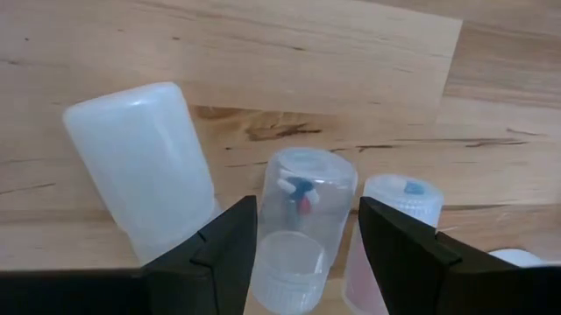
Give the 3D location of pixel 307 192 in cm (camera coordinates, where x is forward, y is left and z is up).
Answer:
(11.1, -0.8, -1.3)

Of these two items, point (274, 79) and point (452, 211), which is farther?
point (452, 211)

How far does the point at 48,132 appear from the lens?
0.098m

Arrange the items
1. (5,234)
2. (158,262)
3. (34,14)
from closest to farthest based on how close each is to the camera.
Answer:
(158,262)
(34,14)
(5,234)

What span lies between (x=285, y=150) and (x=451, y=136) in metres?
0.081

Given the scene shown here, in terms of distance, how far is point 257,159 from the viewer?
4.63 inches

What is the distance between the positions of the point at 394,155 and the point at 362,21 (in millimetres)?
59

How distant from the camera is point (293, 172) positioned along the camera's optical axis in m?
0.109

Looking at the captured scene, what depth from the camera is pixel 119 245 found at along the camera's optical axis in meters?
0.118

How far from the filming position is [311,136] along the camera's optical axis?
119 millimetres

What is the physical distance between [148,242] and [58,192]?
40 mm

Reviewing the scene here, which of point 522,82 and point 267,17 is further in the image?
point 522,82

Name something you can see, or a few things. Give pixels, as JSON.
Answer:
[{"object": "clear bottle", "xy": [301, 210]}, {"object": "white bottle", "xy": [140, 166]}]

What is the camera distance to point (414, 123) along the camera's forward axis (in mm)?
127

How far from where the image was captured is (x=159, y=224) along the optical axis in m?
0.102

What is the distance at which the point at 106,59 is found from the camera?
0.094m

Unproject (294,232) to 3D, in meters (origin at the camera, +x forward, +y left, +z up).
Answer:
(0.118, -0.004, -0.031)

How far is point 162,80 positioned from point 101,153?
0.032 metres
